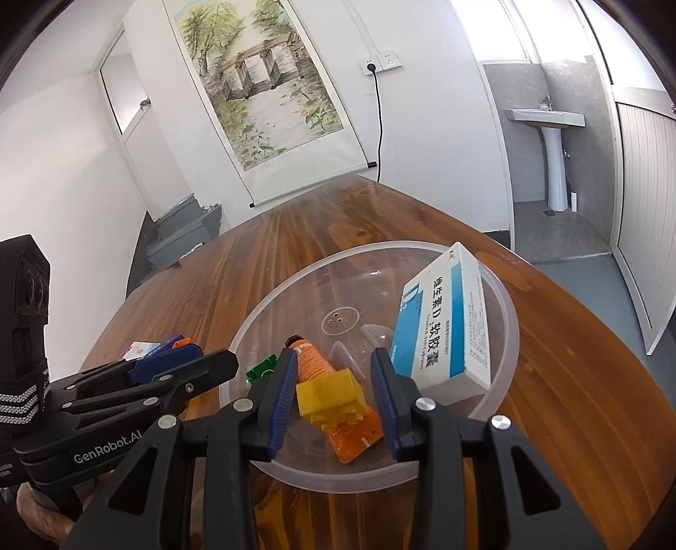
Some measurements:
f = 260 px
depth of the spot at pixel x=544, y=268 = 1038 millimetres
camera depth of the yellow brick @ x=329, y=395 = 125 millimetres
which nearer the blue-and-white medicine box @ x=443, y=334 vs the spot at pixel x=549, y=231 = the blue-and-white medicine box @ x=443, y=334
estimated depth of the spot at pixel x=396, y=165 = 1077 millimetres
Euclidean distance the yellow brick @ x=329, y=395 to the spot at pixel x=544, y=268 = 1455 millimetres
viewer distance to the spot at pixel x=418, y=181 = 1089 millimetres
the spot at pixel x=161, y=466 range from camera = 46 millimetres
